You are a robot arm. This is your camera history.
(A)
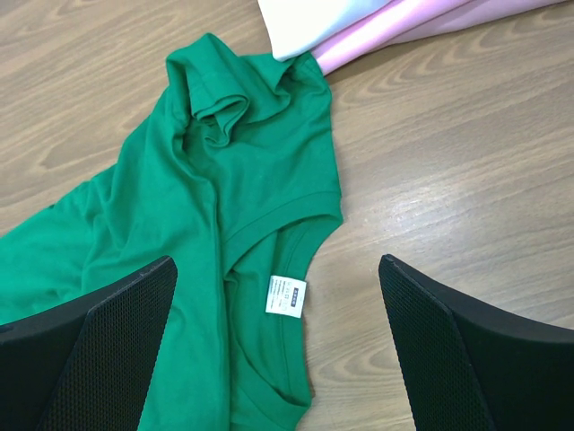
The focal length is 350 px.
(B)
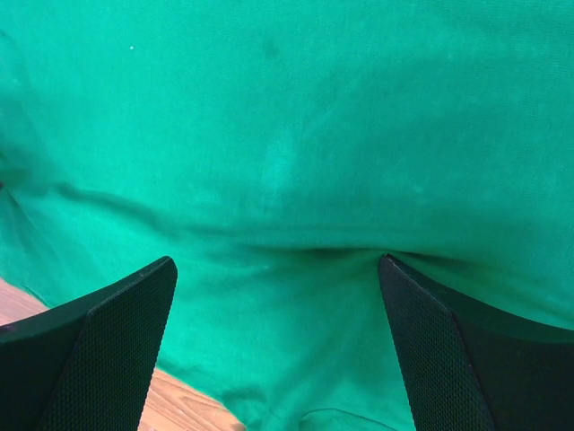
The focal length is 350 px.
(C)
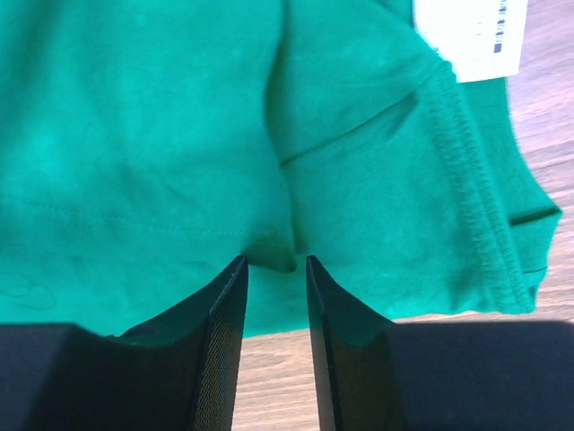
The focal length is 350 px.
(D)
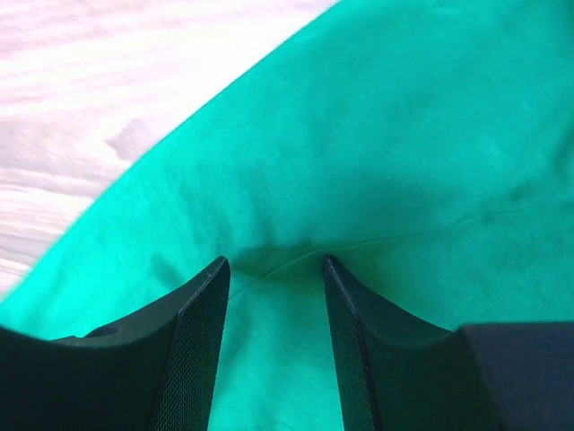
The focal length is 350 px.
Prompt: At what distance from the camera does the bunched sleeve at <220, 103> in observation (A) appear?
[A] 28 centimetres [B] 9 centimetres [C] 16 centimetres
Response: A

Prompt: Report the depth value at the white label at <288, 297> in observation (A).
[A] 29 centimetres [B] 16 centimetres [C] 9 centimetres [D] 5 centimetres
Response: A

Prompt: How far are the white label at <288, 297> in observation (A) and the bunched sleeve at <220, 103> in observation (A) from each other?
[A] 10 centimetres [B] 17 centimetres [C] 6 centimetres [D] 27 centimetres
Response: B

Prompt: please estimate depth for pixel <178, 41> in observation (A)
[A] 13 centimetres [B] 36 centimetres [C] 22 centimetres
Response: B

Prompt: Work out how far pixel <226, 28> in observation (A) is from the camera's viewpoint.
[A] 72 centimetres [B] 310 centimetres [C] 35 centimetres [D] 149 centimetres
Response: C

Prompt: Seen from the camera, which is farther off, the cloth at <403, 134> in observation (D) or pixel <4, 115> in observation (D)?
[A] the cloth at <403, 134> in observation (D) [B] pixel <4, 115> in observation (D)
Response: B

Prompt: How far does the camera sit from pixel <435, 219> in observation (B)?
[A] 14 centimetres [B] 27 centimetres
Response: A

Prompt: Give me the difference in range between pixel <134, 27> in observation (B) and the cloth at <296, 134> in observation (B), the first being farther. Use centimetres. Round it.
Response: 3 centimetres

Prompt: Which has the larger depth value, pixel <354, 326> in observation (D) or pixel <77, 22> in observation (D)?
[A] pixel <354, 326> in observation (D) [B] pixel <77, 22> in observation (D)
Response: B

